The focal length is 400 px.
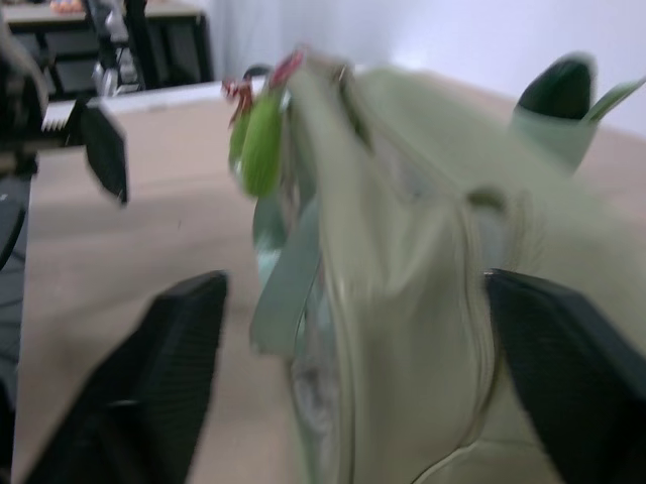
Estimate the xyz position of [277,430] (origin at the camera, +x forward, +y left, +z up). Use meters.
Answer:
(0.211, 0.021, -0.101)

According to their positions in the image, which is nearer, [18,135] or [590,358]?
[590,358]

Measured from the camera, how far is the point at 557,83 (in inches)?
12.37

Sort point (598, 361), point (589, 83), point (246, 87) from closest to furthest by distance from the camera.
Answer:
point (598, 361), point (246, 87), point (589, 83)

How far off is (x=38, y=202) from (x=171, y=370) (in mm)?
446

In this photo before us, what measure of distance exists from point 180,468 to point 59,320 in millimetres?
271

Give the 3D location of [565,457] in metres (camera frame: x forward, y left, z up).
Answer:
(0.070, -0.045, -0.039)

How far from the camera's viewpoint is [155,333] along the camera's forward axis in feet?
0.230

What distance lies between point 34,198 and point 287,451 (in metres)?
0.394

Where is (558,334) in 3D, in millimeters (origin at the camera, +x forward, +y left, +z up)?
(72, -44, -17)

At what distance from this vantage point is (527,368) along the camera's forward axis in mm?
80

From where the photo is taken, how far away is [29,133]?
0.226 metres

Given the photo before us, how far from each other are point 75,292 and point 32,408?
0.324 ft

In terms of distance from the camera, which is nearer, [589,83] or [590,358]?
[590,358]

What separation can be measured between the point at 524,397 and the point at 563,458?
0.012 meters

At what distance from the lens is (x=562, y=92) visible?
31.5 cm

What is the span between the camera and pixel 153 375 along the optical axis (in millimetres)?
62

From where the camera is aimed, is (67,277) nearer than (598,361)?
No

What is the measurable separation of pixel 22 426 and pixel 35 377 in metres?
0.033

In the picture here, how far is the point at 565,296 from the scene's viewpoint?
0.251 feet

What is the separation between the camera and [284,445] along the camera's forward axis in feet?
0.671

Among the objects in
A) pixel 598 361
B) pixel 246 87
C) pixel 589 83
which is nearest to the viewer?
pixel 598 361

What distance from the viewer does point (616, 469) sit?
6.4 cm
